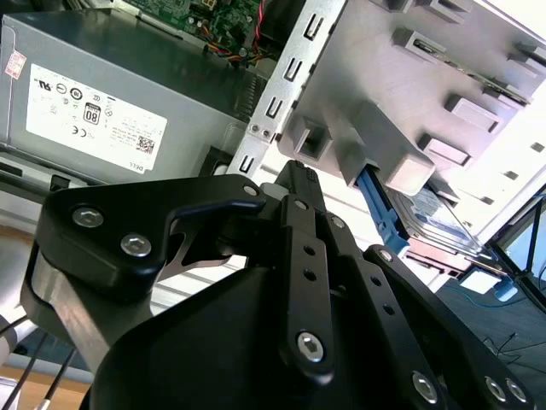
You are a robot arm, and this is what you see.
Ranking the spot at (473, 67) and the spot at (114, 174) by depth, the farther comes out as the spot at (473, 67).
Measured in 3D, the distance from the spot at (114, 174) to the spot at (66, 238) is 16 cm.
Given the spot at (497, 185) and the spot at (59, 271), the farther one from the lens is the spot at (497, 185).
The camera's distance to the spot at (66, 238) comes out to 7 cm.
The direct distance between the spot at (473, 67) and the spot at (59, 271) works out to 39 cm.
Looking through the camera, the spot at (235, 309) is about 7 cm away.
